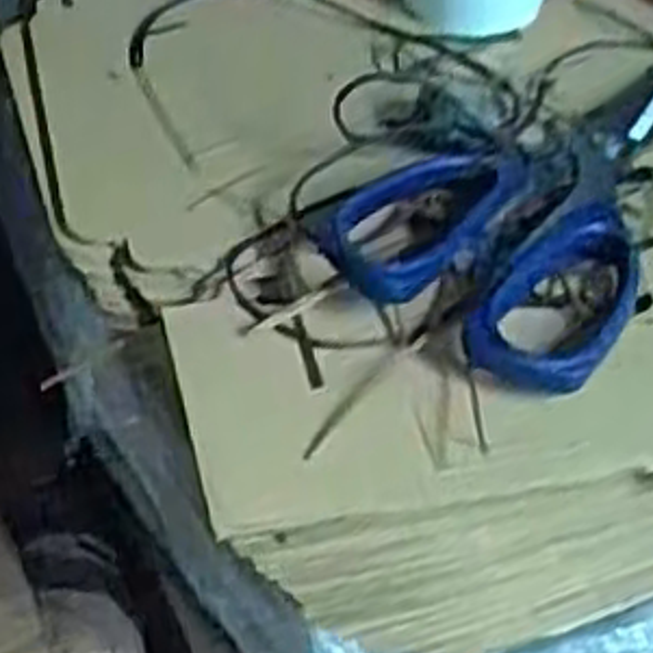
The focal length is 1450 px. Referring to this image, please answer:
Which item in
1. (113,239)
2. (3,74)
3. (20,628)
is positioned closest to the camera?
(113,239)

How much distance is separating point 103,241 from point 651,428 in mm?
168

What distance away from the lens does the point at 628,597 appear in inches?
15.88

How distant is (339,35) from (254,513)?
20.0 centimetres

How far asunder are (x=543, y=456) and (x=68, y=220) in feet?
0.539

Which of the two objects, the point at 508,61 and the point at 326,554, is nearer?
the point at 326,554

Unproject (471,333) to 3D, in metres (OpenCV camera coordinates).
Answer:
(0.040, 0.002, 0.407)

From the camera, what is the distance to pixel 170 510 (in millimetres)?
394

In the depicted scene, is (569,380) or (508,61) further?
(508,61)

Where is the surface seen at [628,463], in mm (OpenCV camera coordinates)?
(79, 36, 386)

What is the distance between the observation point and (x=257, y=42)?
499 millimetres

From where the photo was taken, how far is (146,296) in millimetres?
429

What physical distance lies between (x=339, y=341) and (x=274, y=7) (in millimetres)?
162

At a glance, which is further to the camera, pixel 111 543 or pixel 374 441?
pixel 111 543

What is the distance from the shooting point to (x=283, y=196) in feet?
1.462

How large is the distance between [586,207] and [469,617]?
0.133m

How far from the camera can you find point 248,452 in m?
0.380

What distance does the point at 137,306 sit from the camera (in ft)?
1.406

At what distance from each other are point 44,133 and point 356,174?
0.107m

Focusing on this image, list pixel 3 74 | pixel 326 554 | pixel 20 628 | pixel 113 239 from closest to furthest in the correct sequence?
1. pixel 326 554
2. pixel 113 239
3. pixel 3 74
4. pixel 20 628

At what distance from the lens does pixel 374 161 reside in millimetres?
451

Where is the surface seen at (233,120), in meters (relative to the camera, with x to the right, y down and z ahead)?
(-0.030, -0.067, 0.470)

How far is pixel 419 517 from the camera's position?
37.6 centimetres
